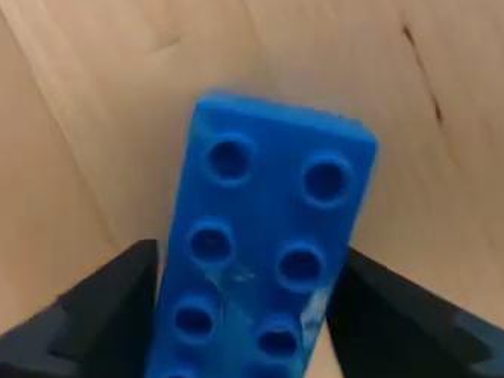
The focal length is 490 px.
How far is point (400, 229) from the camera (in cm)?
12.3
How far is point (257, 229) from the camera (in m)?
0.087
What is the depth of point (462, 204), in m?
0.119
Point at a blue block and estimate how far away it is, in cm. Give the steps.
Position in the image: (278, 157)
Edges: (171, 239), (334, 282)
Apparent span = sqrt((334 - 171)^2 + (282 - 239)^2) = 169 px
True span: about 3.0 cm
Distance = focal length * true span / apparent span = 490 * 3.0 / 169 = 8.7 cm
